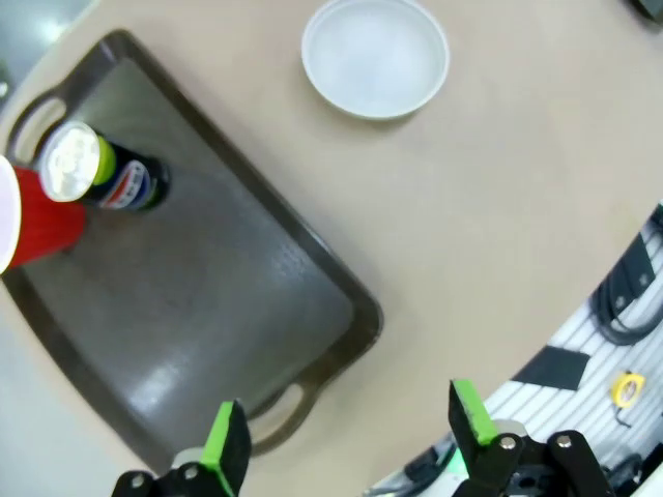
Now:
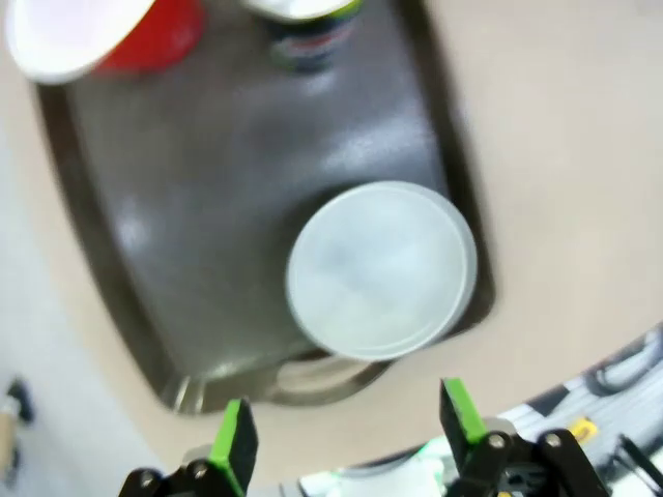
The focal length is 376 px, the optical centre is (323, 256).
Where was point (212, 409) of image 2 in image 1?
hidden
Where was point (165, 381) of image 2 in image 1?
[152, 454]
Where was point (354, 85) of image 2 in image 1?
[181, 166]
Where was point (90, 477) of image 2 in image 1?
out of view
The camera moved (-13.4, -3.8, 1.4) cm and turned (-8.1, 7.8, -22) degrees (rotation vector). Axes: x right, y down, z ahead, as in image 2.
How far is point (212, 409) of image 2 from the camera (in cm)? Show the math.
Same point in image 1: hidden, so can't triangulate
Depth ~ 29.6 cm
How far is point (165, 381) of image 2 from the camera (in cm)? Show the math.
Same point in image 1: (152, 454)
Lens distortion: too large to triangulate
Depth ~ 29.6 cm
